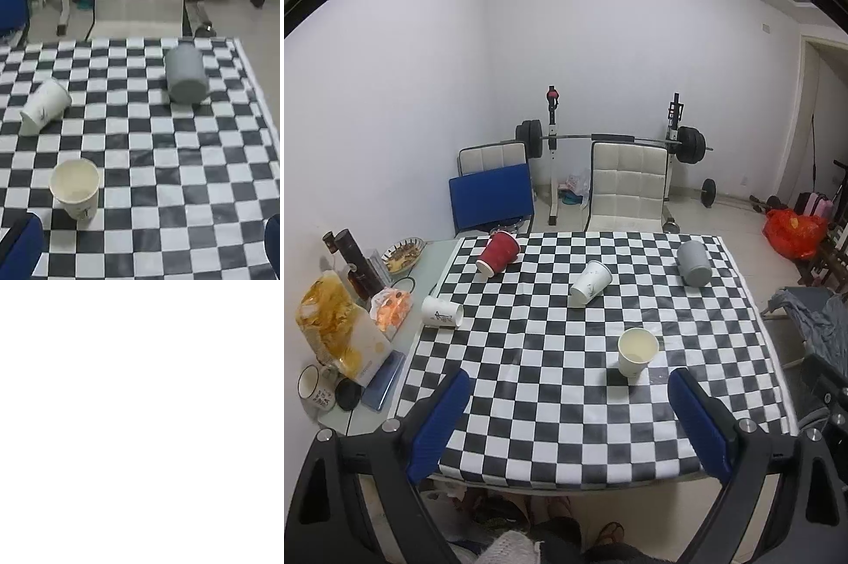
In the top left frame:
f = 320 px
**Question:** Would you say pixel (146, 139) sits under 26 cm away from the camera?
**Answer:** no

**Question:** Is distance camera to the white cup near (45, 107) smaller than 100 cm?
**Answer:** yes

**Question:** Is the grey cup near (186, 80) out past 30 cm from the camera?
**Answer:** yes

